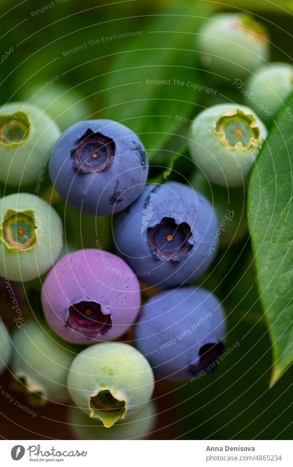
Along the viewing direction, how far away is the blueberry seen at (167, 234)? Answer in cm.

approximately 9.9 cm

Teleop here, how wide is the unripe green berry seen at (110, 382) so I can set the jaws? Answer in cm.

approximately 1.2 cm

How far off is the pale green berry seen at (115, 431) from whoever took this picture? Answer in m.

approximately 0.111 m

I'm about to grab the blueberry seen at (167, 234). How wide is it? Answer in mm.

approximately 14 mm

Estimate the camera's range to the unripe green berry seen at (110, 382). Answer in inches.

approximately 3.8 in

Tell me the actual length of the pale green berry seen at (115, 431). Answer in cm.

approximately 1.3 cm

